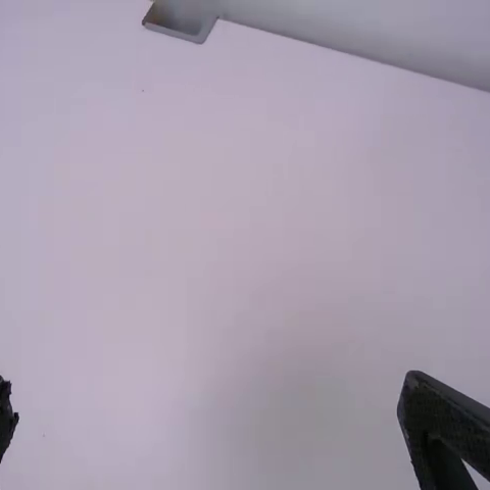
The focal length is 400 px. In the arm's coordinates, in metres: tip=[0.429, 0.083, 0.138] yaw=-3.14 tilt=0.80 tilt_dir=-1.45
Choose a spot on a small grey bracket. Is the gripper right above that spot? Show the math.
Small grey bracket: at (175, 19)
Going straight down, the gripper lands at: (239, 392)
Error right in the image: about -0.046 m
Error up in the image: about 0.321 m
Image right, in the arm's axes = (cos(yaw), sin(yaw)) = (cos(-3.14), sin(-3.14)) = (-1.000, -0.002)
Image up, in the arm's axes = (-sin(yaw), cos(yaw)) = (0.002, -1.000)
Move = error right * image right + error up * image up = -0.046 * (-1.000, -0.002) + 0.321 * (0.002, -1.000) = (0.047, -0.321) m
Goal = tip + move = (0.429, 0.083) + (0.047, -0.321) = (0.476, -0.238) m
Distance to move = sqrt(0.047^2 + (-0.321)^2) = 0.324 m
Lined up (within 0.02 m)? 0.324 >= 0.02, so no
